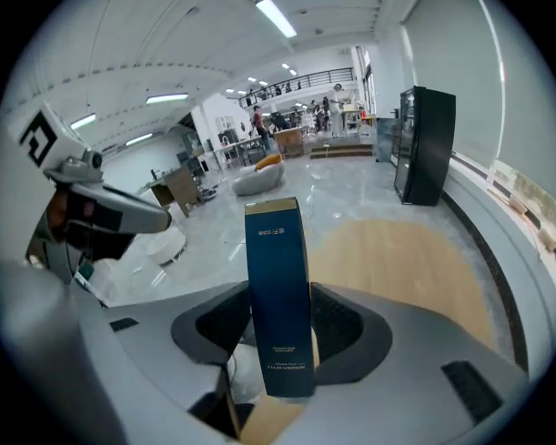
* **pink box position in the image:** pink box not visible
